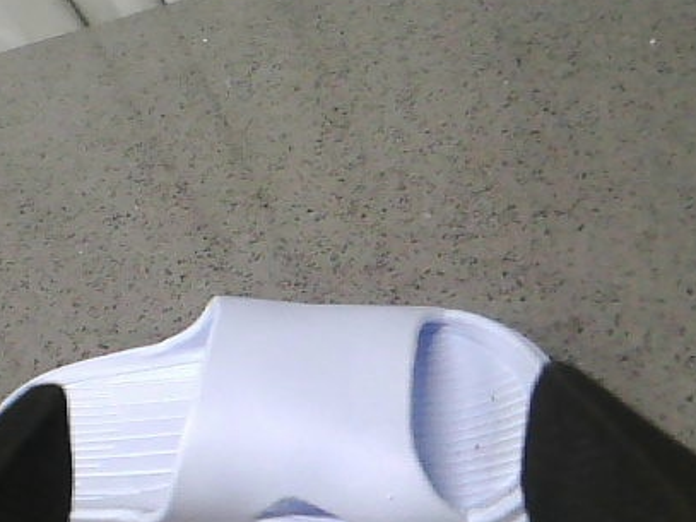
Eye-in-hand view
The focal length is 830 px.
Question: Which of the spot at column 182, row 300 or the spot at column 674, row 284 is the shorter distance from the camera? Format: JSON
Answer: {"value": "spot at column 674, row 284"}

Question: Quick one: depth of the spot at column 76, row 380 (m)? Format: JSON
Answer: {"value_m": 0.364}

Question: Need depth of the spot at column 7, row 509 from the camera. Answer in m. Format: JSON
Answer: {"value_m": 0.093}

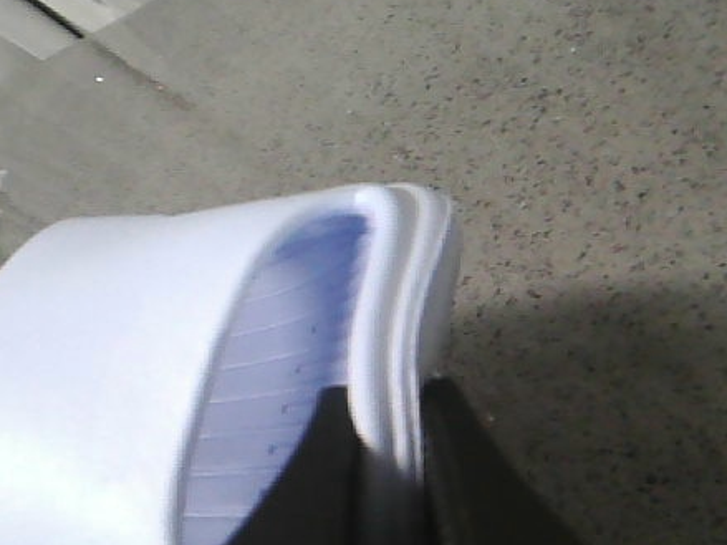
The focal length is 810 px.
Question: Which of the spot at column 164, row 302 or the spot at column 356, row 178 is the shorter distance from the camera? Format: JSON
Answer: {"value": "spot at column 164, row 302"}

Question: Quick one: depth of the spot at column 529, row 149 (m)? Format: JSON
Answer: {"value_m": 0.330}

Question: Need depth of the spot at column 219, row 241 from the camera. Answer in m. Format: JSON
Answer: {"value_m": 0.162}

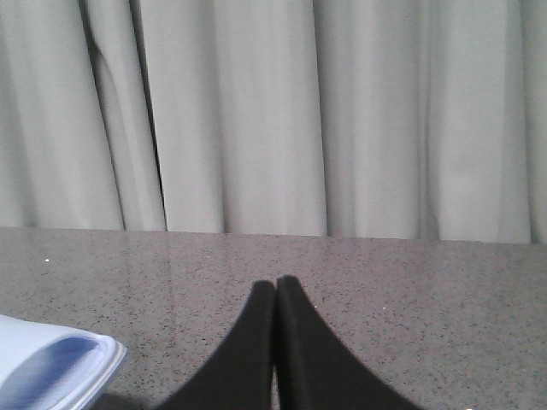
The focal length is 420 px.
Question: Which of the spot at column 261, row 360 or the spot at column 112, row 360 is the shorter distance from the camera? Format: JSON
Answer: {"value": "spot at column 261, row 360"}

Question: Quick one: depth of the spot at column 131, row 260 (m)? Format: JSON
Answer: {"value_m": 0.583}

Question: Need depth of the spot at column 211, row 336 from the camera. Answer in m. Format: JSON
Answer: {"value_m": 0.410}

